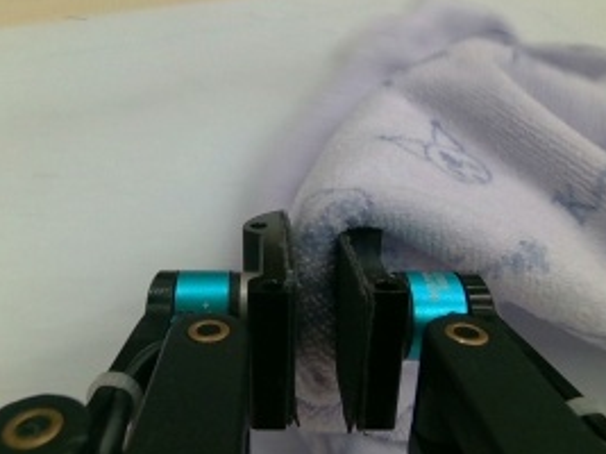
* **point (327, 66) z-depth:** 0.240m
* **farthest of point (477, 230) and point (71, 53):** point (71, 53)
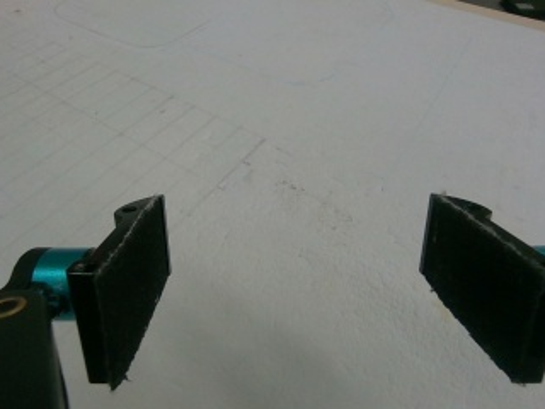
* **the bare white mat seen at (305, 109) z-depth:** 0.250m
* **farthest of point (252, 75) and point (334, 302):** point (252, 75)
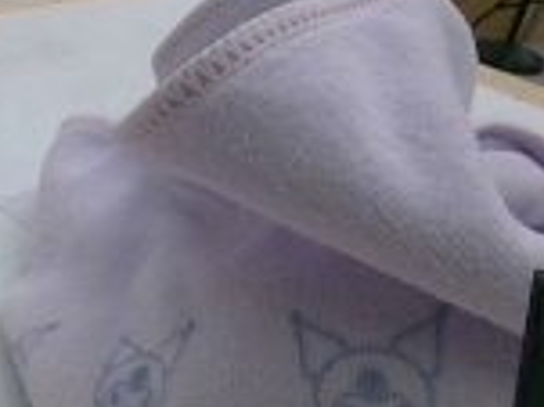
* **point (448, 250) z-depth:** 0.135m
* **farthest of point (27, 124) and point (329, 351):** point (27, 124)
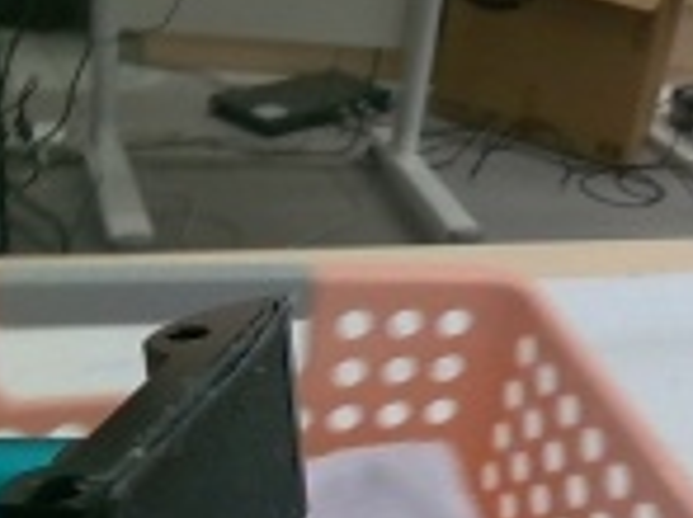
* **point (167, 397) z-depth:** 0.083m
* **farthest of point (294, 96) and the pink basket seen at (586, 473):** point (294, 96)
